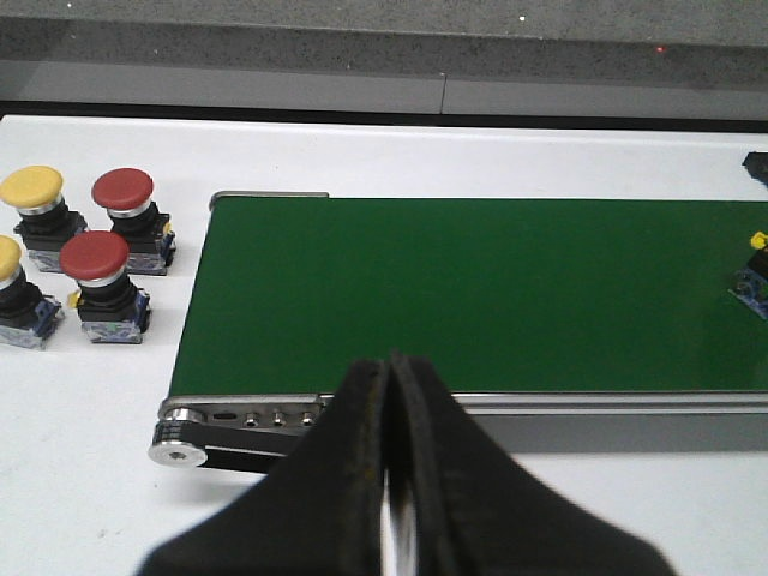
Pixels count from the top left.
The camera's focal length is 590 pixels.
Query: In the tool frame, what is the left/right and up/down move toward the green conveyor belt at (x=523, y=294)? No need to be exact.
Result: Aligning the claw with the green conveyor belt at (x=523, y=294) in the gripper frame takes 87 millimeters right and 70 millimeters down.
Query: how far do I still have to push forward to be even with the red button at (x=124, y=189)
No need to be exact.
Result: Measured along the approach axis, the fingertips are short of the red button at (x=124, y=189) by 286 millimeters.
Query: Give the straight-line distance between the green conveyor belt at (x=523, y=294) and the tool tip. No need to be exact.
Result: Straight-line range from the fingertips to the green conveyor belt at (x=523, y=294): 254 millimeters.
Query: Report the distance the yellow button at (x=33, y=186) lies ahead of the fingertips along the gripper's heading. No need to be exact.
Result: Measured along the approach axis, the fingertips are short of the yellow button at (x=33, y=186) by 285 millimeters.
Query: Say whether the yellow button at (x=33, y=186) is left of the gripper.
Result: yes
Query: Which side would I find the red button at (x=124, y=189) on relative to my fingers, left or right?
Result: With respect to the fingers, the red button at (x=124, y=189) is located on the left.
